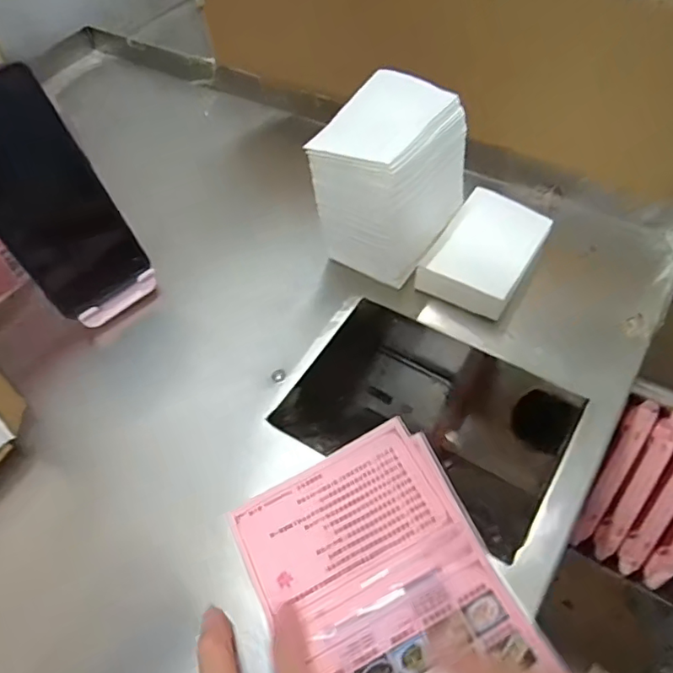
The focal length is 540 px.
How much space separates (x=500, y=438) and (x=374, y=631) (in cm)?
25.7

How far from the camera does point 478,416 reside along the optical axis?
0.51 metres

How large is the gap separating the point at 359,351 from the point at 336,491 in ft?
0.74

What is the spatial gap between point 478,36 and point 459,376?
269 mm

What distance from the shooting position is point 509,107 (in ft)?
1.43

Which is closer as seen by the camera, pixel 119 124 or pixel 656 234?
pixel 656 234

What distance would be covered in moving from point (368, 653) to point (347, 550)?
0.05 m

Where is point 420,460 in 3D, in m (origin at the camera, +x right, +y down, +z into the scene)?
(0.051, 0.076, 0.331)

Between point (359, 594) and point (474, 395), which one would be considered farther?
point (474, 395)

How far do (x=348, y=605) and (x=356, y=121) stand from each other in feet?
1.00

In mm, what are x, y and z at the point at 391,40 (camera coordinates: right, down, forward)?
(47, -253, 465)

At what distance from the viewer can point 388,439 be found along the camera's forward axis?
0.34m

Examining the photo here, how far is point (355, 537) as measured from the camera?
31.4cm

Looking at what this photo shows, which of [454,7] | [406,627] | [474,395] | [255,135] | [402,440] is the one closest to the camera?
[406,627]

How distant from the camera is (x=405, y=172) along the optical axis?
35.3 centimetres

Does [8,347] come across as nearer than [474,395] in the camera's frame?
Yes

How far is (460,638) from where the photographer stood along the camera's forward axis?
0.908 feet

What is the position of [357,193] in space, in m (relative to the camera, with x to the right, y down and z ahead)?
(0.014, -0.098, 0.373)

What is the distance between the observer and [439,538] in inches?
12.16

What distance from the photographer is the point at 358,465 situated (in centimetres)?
33.5

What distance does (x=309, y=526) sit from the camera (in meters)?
0.32

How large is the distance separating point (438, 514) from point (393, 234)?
19.2 centimetres

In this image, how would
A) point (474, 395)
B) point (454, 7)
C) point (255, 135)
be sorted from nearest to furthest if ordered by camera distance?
point (454, 7)
point (474, 395)
point (255, 135)
